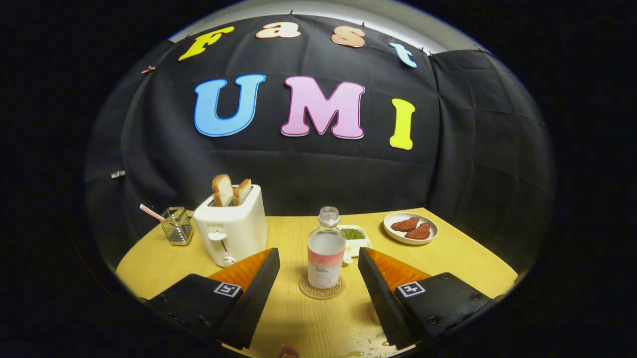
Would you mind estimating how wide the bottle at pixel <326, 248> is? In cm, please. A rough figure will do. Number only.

5

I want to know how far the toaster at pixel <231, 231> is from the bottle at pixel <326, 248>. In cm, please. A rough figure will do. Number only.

17

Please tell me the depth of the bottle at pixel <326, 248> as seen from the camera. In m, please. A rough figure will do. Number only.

0.21

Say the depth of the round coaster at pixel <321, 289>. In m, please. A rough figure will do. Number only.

0.24

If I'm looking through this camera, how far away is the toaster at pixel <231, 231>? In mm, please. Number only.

251

